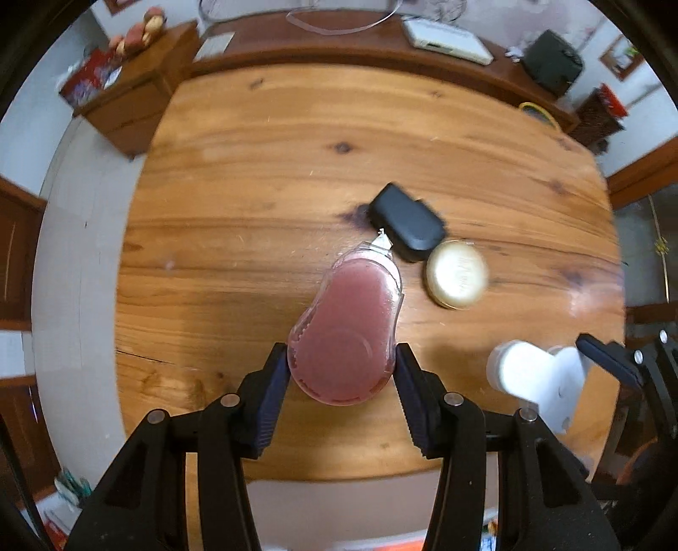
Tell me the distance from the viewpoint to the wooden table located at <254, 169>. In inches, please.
7.8 inches

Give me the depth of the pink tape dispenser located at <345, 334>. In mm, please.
106 millimeters

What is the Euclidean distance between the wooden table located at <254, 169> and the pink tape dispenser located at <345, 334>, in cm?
16.8 centimeters

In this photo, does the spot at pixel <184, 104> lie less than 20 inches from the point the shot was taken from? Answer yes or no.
yes

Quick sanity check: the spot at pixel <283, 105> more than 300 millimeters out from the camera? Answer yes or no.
no

